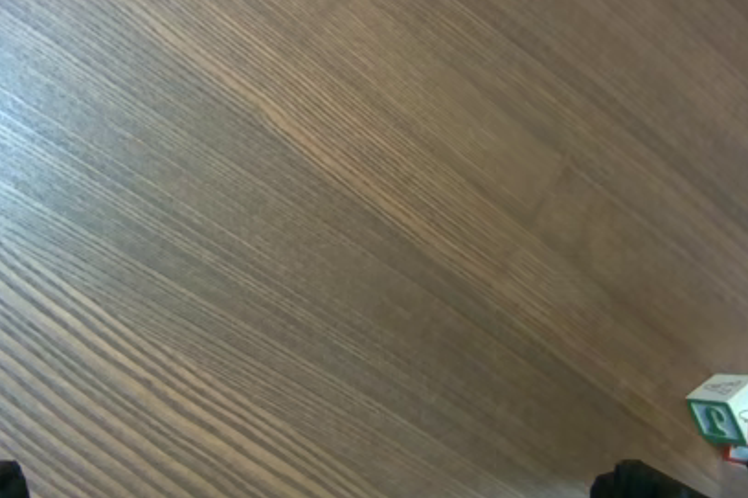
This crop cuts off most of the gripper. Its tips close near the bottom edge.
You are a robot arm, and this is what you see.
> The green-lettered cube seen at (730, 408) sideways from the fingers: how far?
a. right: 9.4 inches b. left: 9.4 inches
a. right: 9.4 inches
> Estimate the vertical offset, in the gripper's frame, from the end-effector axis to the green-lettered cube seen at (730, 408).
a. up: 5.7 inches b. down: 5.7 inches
b. down: 5.7 inches
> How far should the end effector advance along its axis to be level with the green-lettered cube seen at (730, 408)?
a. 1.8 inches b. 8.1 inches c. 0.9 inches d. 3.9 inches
b. 8.1 inches
